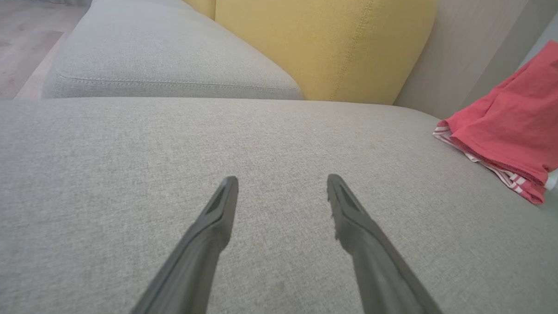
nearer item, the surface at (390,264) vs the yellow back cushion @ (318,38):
the surface at (390,264)
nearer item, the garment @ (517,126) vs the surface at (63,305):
the surface at (63,305)
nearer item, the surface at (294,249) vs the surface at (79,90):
the surface at (294,249)
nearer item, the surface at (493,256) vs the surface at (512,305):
the surface at (512,305)
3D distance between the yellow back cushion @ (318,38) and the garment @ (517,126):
48 cm
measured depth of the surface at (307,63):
67 cm
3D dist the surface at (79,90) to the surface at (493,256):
59 cm
